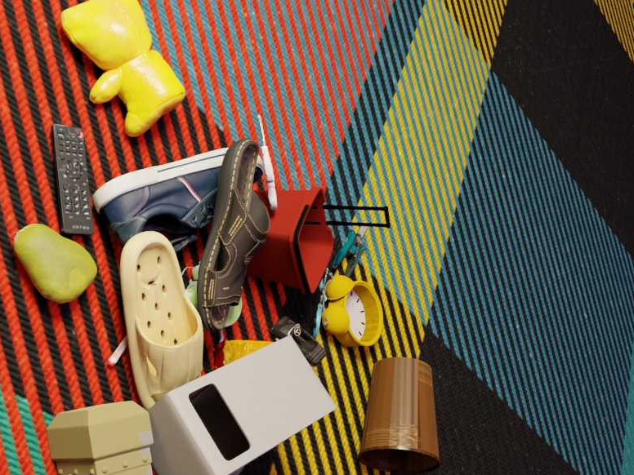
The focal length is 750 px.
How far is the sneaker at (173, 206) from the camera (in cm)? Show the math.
Edges: (105, 221), (274, 176)
Actual span across the line of sight ≈ 25.0 cm
Apparent span = √((274 - 105)² + (221 - 176)²) = 175 px
Depth = focal length × actual span / apparent span = 750 × 25.0 / 175 = 107.1 cm
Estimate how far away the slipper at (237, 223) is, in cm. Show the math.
Edges: (256, 142), (213, 331)
Actual span across the line of sight ≈ 26.5 cm
Apparent span = √((256 - 213)² + (331 - 142)²) = 194 px
Depth = focal length × actual span / apparent span = 750 × 26.5 / 194 = 102.4 cm
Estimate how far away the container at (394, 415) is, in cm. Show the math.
Edges: (399, 357), (399, 472)
Actual span across the line of sight ≈ 19.6 cm
Apparent span = 472 - 357 = 115 px
Depth = focal length × actual span / apparent span = 750 × 19.6 / 115 = 127.8 cm
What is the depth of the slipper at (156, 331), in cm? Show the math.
Edges: (141, 231), (174, 388)
Actual span across the line of sight ≈ 21.1 cm
Apparent span = √((174 - 141)² + (388 - 231)²) = 160 px
Depth = focal length × actual span / apparent span = 750 × 21.1 / 160 = 98.9 cm
